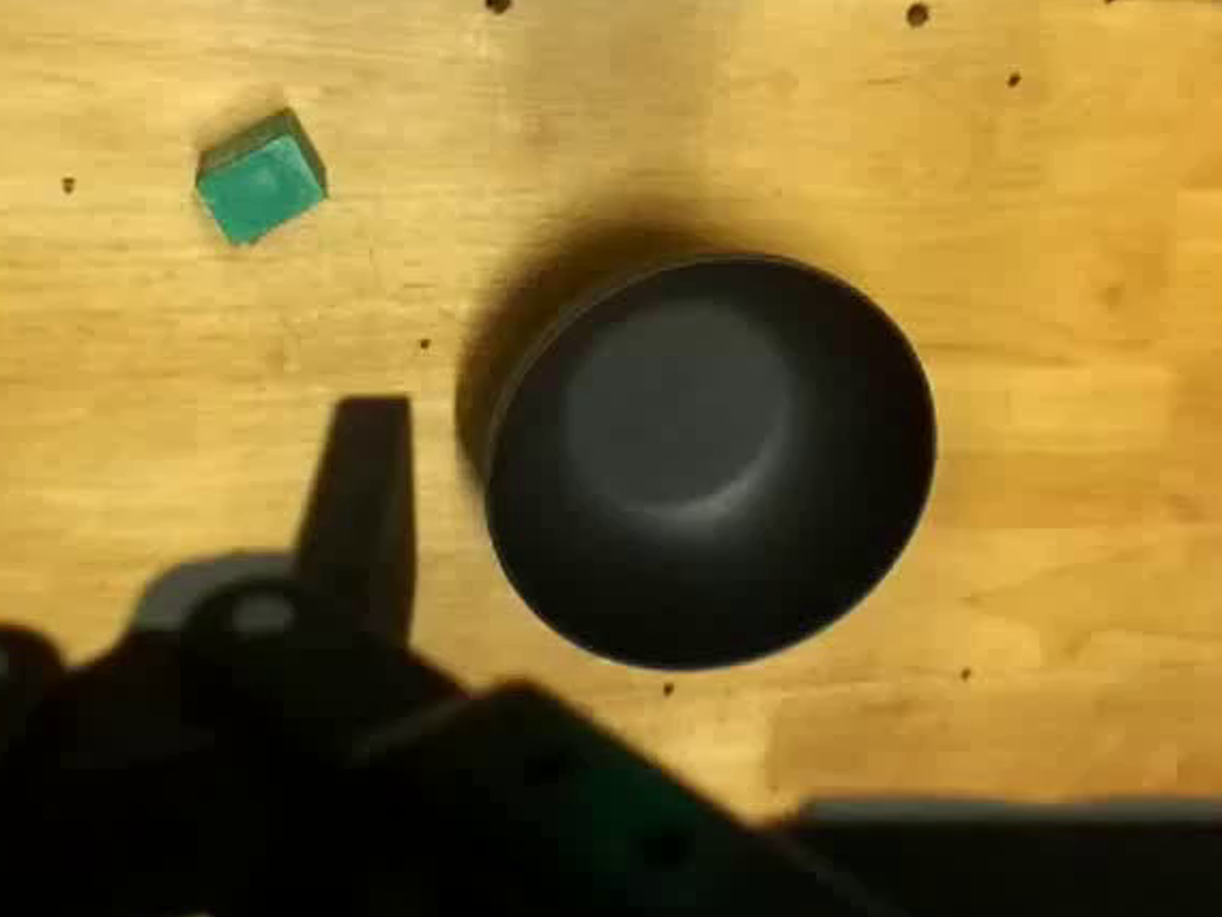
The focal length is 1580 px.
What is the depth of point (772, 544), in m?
0.624
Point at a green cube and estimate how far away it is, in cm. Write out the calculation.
Position in the image: (258, 172)
Edge pixels: (208, 208), (313, 148)
Apparent size = sqrt((313 - 208)**2 + (208 - 148)**2) = 121 px
Physical size ~ 4.1 cm
Distance from the camera = focal length * physical size / apparent size = 1580 * 4.1 / 121 = 53.5 cm
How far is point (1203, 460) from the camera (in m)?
0.654
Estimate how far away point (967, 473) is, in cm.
63.4
